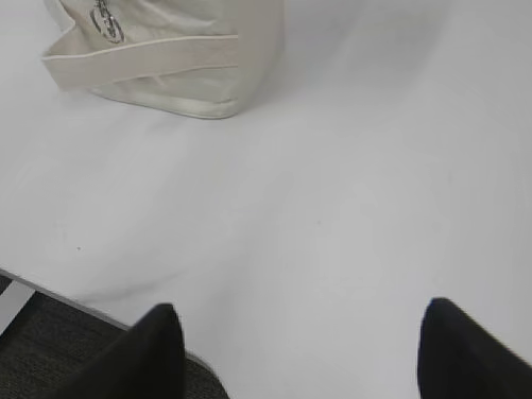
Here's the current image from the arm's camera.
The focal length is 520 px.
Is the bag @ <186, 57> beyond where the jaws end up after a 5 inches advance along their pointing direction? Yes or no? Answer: Yes.
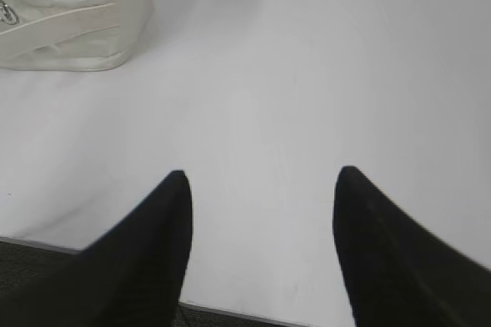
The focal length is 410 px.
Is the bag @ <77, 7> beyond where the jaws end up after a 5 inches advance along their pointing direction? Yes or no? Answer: Yes.
